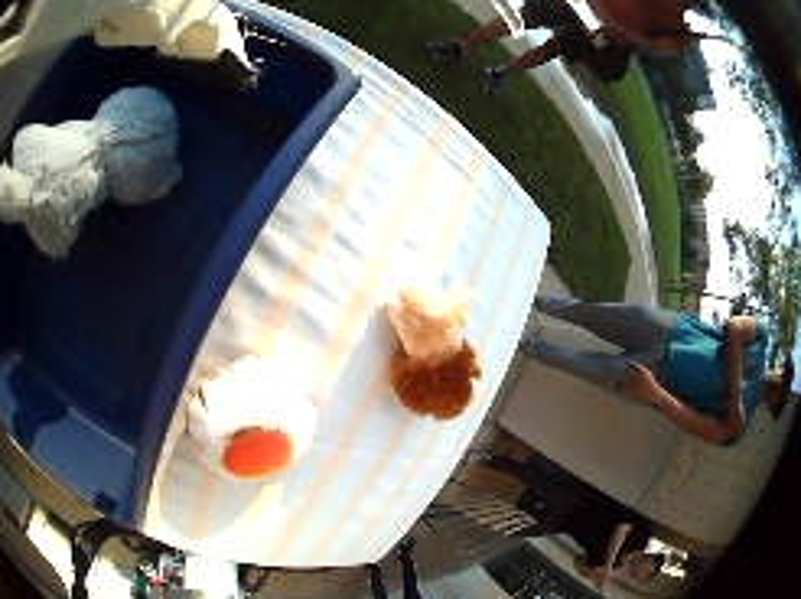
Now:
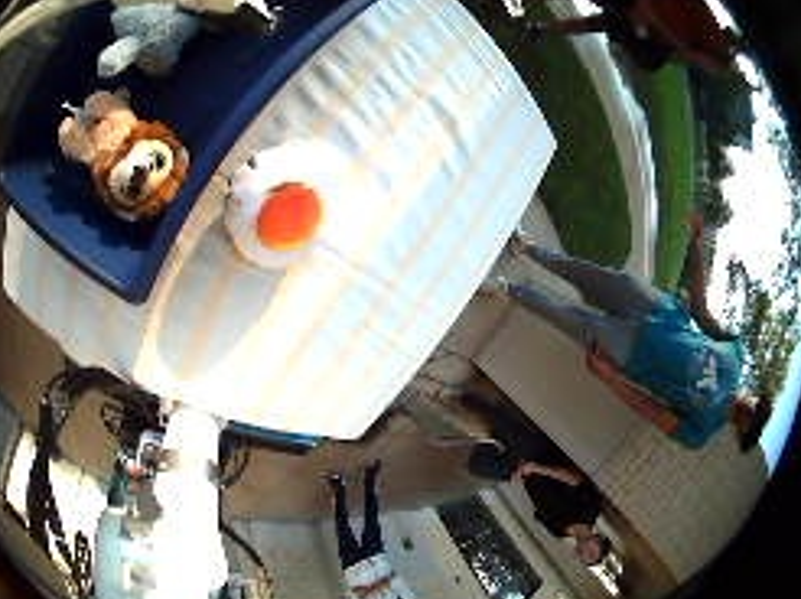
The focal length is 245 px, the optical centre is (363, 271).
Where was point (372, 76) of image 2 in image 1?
[329, 234]
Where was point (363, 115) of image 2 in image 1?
[324, 290]
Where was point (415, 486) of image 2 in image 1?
[456, 551]
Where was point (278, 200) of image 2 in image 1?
[239, 444]
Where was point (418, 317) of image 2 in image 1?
[424, 465]
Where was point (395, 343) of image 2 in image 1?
[403, 491]
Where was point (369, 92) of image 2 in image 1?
[328, 257]
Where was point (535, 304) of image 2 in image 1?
[547, 356]
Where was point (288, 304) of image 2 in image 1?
[280, 488]
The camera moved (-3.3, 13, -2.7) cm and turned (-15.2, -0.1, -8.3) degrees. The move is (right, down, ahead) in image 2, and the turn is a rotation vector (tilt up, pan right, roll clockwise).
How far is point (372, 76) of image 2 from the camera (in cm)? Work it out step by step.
In image 1: (329, 234)
Lens distortion: too large to triangulate
Depth by eye ≈ 23.4 cm
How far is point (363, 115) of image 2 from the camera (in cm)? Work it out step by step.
In image 1: (324, 290)
Lens distortion: too large to triangulate
Depth by eye ≈ 24.8 cm
